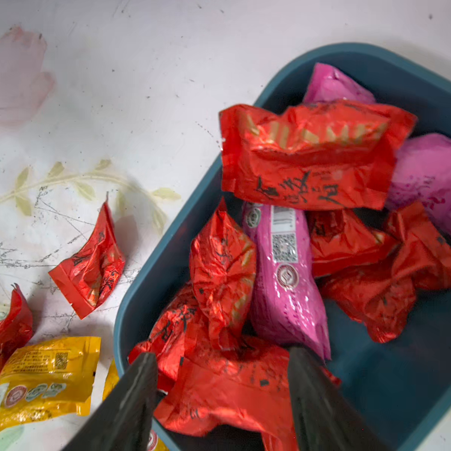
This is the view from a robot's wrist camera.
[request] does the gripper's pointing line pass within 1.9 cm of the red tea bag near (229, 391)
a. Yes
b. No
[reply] b
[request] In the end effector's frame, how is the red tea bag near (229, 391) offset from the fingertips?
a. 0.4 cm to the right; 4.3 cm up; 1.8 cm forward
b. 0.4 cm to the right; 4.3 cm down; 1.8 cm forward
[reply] b
